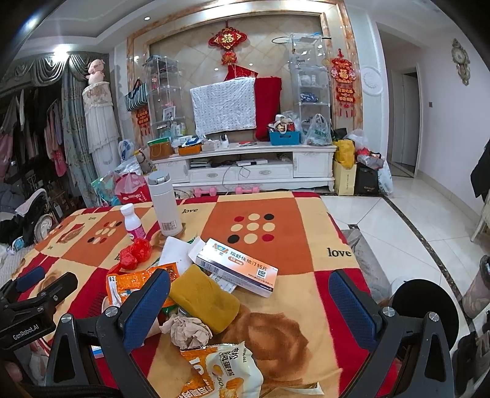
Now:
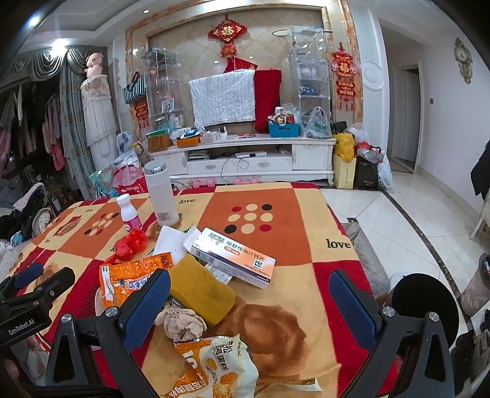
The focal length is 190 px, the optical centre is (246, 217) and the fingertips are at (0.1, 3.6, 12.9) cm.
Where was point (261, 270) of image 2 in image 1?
[264, 279]
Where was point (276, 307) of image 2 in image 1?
[279, 315]
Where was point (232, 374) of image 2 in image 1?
[238, 379]
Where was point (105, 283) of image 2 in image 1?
[112, 292]
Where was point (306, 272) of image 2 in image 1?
[308, 280]
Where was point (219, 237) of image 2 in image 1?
[223, 247]
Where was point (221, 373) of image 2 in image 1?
[227, 379]
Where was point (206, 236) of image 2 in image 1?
[210, 247]
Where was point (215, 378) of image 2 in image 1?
[221, 383]
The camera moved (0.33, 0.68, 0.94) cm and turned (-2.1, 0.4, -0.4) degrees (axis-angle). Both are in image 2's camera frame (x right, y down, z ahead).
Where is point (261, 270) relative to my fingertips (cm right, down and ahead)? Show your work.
Match in image 1: (264, 279)
Lens distortion: small
With the camera's turn undone = (264, 279) rotated by (2.1, -0.4, 0.4) degrees = (262, 271)
Parallax in x = 262 - 261 = 1 px, too small to triangulate
Estimated depth ~ 29.7 cm
Right of the camera ~ 2.4 cm
Down from the camera ~ 8.5 cm
From the fingertips = (right, down, depth) - fingertips = (2.4, 8.5, 29.7) - (0.1, 3.6, 12.9) = (2.3, 4.9, 16.8) cm
Between the fingers? no
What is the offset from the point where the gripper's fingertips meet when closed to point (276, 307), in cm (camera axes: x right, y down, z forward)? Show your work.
Match in image 1: (279, 315)
Lens distortion: too large to triangulate
Estimated depth ~ 25.9 cm
Right of the camera ~ 4.5 cm
Down from the camera ~ 13.5 cm
From the fingertips = (right, down, depth) - fingertips = (4.5, 13.5, 25.9) - (0.1, 3.6, 12.9) = (4.4, 9.9, 13.0) cm
Between the fingers? no
